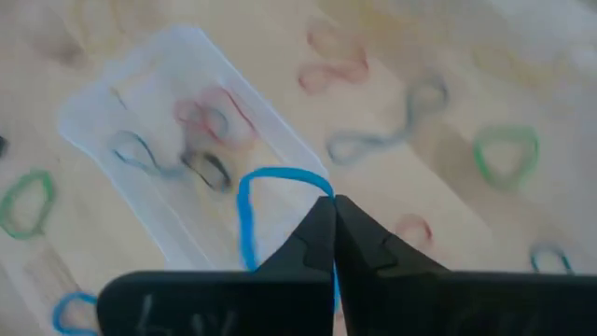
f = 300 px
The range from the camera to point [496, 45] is 33cm.
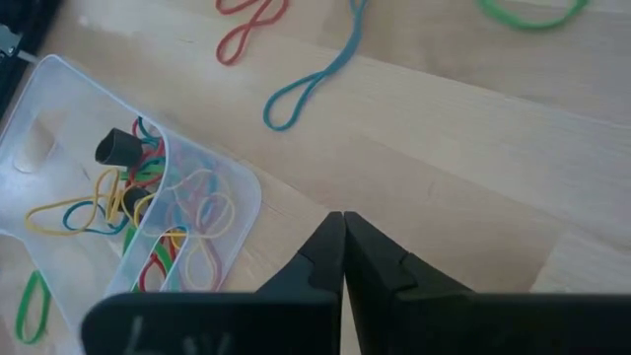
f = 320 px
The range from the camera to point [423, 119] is 17cm.
